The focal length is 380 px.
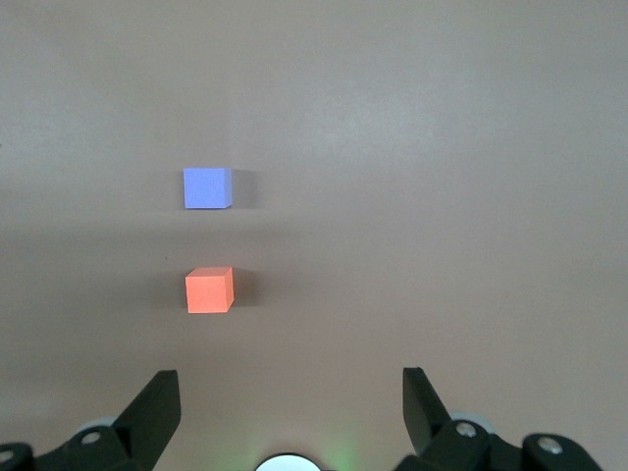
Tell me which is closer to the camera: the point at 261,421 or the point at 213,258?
the point at 213,258

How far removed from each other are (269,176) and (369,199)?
170 mm

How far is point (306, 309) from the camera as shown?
26.20 inches

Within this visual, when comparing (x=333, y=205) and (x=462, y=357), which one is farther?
(x=462, y=357)

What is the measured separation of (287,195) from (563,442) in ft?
1.83

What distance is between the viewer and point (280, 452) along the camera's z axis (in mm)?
717

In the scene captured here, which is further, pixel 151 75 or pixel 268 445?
pixel 268 445

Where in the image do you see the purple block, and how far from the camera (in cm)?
[205,189], 56.6 cm

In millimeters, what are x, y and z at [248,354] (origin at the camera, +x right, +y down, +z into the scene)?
(-121, 211, 680)

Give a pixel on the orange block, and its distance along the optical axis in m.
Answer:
[209,291], 0.595 m

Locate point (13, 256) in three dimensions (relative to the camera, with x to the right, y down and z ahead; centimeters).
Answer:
(-51.6, 3.3, 63.9)

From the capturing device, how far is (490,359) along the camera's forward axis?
68.7 cm

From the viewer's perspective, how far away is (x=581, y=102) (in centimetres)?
60.7

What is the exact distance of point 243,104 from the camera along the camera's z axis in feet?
1.97

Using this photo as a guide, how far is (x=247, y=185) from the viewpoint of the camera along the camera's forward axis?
2.051 feet

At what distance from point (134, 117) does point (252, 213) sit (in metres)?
0.24

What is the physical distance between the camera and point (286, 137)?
2.007ft

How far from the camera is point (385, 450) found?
71.8cm

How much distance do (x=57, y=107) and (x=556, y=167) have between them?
2.680ft
